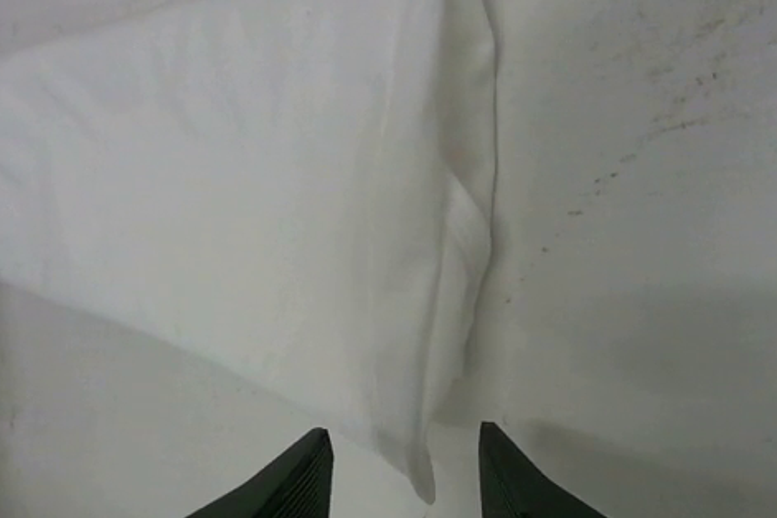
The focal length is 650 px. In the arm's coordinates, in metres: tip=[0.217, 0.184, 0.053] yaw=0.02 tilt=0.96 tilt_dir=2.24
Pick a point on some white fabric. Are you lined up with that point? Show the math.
White fabric: at (244, 175)
Going straight down, the gripper lands at: (500, 406)
Error right in the picture ≈ -0.107 m
Error up in the picture ≈ 0.071 m
Picture right, in the arm's axes = (cos(yaw), sin(yaw)) = (cos(0.02), sin(0.02)) = (1.000, 0.020)
Picture up, in the arm's axes = (-sin(yaw), cos(yaw)) = (-0.020, 1.000)
Move = error right * picture right + error up * picture up = -0.107 * (1.000, 0.020) + 0.071 * (-0.020, 1.000) = (-0.108, 0.069) m
New position = tip + move = (0.217, 0.184) + (-0.108, 0.069) = (0.109, 0.253) m
Distance to move = sqrt((-0.108)^2 + 0.069^2) = 0.128 m
Lined up (within 0.02 m)? 0.128 >= 0.02, so no
